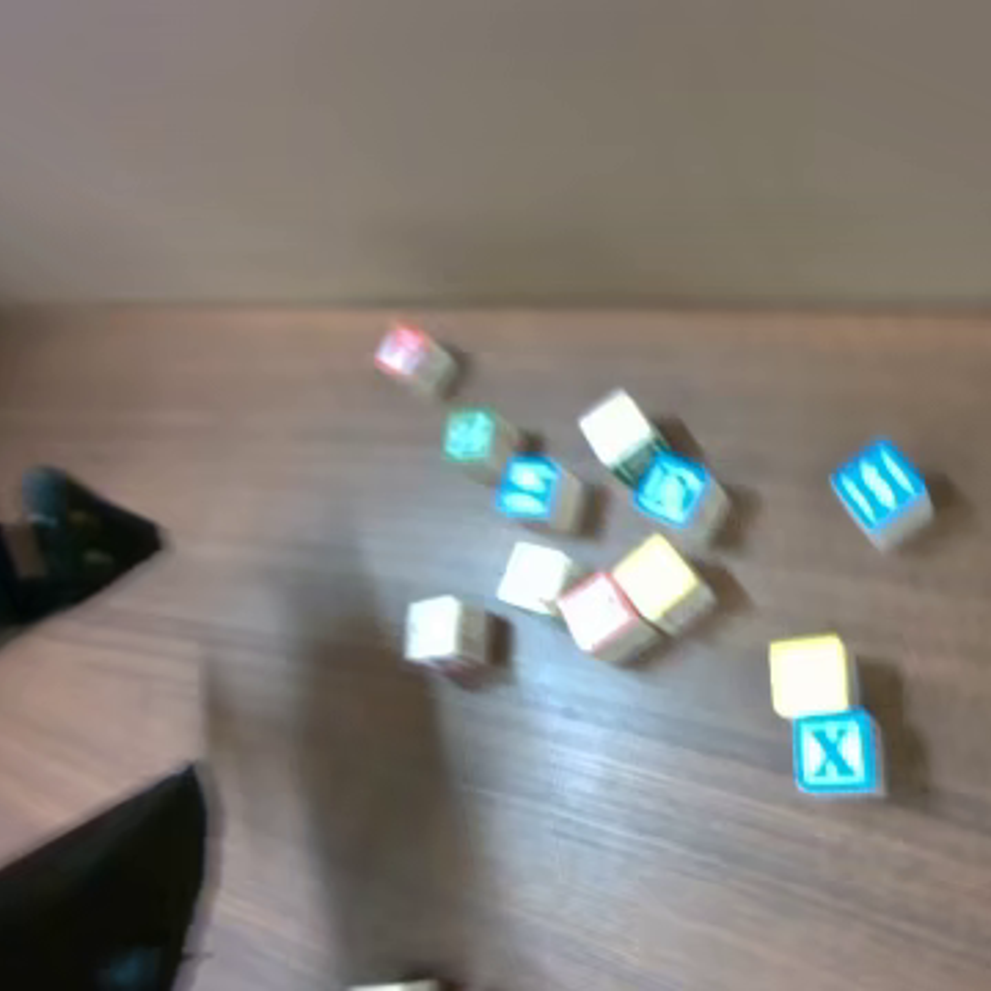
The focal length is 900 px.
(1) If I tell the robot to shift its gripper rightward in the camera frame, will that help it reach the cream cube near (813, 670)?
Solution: Yes.
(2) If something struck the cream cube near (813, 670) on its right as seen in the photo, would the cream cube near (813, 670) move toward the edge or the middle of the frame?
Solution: The middle.
